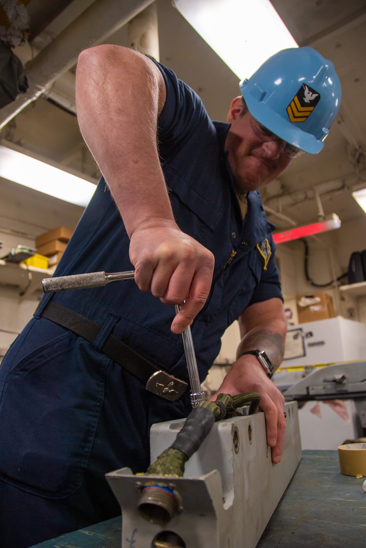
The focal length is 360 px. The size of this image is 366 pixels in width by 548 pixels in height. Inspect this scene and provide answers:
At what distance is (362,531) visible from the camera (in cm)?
52

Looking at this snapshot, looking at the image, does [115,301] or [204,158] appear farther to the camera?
[204,158]

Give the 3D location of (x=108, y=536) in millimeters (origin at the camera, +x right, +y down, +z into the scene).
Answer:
(-107, 378, 521)

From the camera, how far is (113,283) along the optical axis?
740 mm

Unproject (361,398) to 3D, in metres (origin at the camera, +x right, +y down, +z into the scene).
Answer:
(0.78, 0.55, 1.59)

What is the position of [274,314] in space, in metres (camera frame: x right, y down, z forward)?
(0.29, 0.13, 1.14)

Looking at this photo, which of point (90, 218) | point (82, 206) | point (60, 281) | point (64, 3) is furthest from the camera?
point (82, 206)

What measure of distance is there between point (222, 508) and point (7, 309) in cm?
285

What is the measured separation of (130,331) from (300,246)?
189 inches

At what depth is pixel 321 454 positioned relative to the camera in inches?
50.6

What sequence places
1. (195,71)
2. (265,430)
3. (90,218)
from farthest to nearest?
(195,71)
(90,218)
(265,430)

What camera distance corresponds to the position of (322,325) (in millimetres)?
3672

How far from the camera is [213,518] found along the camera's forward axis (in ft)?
1.16

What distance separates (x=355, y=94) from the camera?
112 inches

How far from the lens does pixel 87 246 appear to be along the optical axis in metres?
0.77

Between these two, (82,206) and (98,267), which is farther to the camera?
(82,206)

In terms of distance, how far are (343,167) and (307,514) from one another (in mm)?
3823

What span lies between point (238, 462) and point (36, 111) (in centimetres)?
290

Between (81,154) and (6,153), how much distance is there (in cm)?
104

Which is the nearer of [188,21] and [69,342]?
[69,342]

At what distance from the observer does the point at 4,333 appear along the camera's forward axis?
110 inches

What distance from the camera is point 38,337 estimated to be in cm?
71

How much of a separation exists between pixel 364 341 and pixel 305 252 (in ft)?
4.71
